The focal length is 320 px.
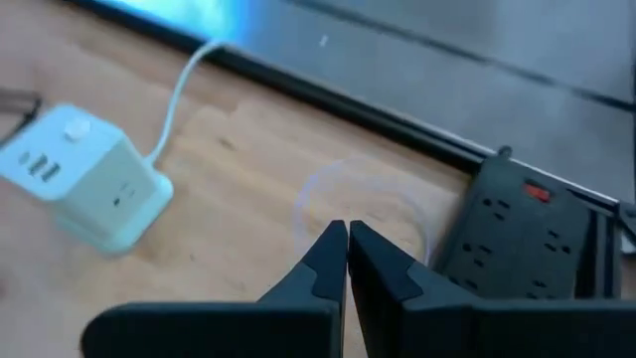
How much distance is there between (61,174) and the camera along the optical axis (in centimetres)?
21.7

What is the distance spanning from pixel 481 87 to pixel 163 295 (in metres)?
0.435

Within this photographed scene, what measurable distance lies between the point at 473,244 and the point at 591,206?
124 mm

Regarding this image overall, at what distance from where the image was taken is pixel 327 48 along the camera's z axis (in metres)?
0.448

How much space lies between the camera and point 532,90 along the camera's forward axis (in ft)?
1.398

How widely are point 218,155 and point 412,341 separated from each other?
30.7 centimetres

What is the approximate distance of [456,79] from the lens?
42.8 cm

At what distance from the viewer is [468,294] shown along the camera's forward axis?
0.061 m

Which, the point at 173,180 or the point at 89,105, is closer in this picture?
the point at 173,180

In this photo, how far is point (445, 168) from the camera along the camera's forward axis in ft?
1.086

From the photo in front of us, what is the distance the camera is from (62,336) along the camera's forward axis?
24.2 centimetres

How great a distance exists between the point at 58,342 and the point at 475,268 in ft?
1.042

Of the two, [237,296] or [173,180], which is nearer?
[237,296]

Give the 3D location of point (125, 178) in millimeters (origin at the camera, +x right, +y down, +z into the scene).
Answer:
(-151, -1, 250)

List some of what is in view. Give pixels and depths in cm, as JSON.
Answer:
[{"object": "black power strip", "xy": [526, 239], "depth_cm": 25.1}, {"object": "cube", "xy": [85, 184], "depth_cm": 22.0}]

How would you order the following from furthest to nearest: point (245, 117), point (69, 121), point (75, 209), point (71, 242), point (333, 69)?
point (333, 69) → point (245, 117) → point (71, 242) → point (69, 121) → point (75, 209)

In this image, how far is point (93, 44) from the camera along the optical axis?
42.1cm

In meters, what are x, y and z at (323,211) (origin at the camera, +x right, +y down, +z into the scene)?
(0.005, 0.029, 0.303)
